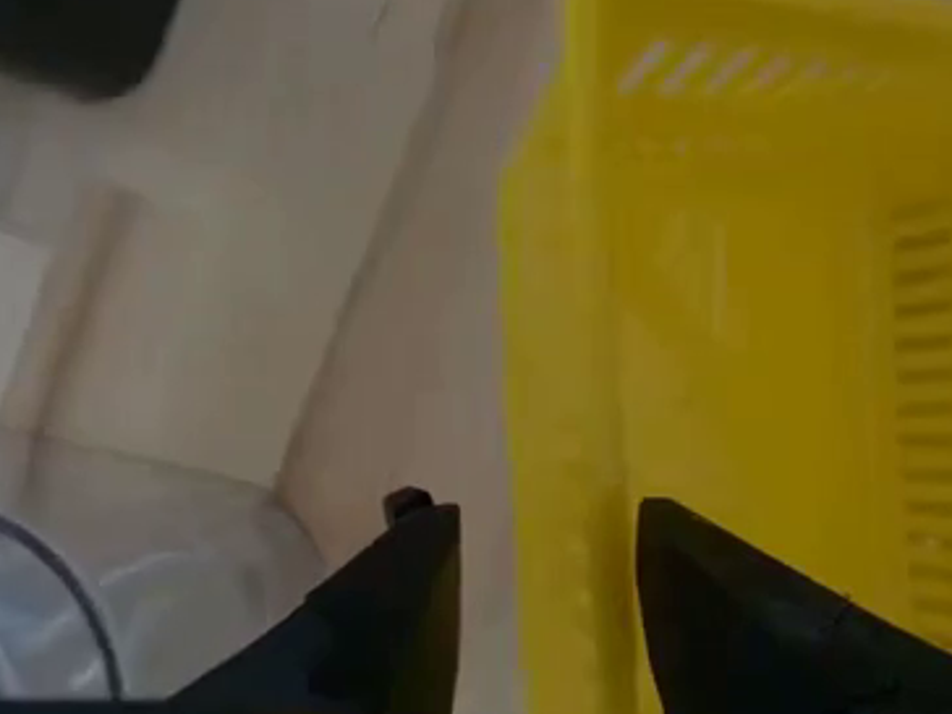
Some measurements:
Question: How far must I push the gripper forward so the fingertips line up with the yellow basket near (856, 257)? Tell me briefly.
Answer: Roughly 0.106 m ahead of the tips.

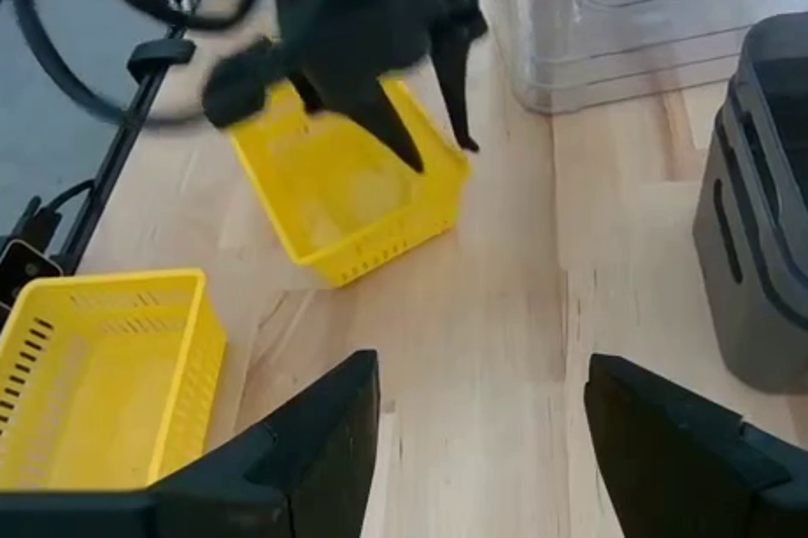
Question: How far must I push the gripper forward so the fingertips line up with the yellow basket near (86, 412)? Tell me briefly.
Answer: Roughly 0.185 m ahead of the tips.

